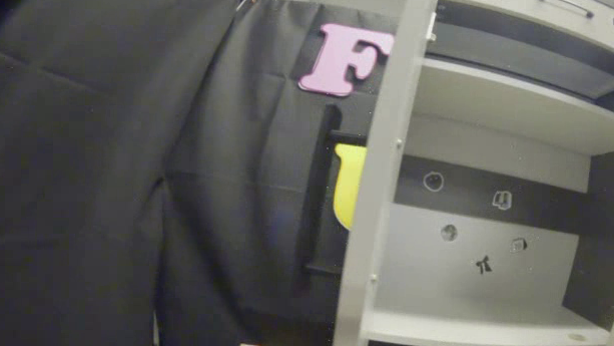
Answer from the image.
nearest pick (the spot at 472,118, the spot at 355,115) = spot at 472,118
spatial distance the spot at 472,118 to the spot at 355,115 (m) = 0.483
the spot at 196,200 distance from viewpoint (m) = 0.982
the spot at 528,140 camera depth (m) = 0.606
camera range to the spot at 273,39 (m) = 1.100
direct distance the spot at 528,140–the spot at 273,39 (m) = 0.935
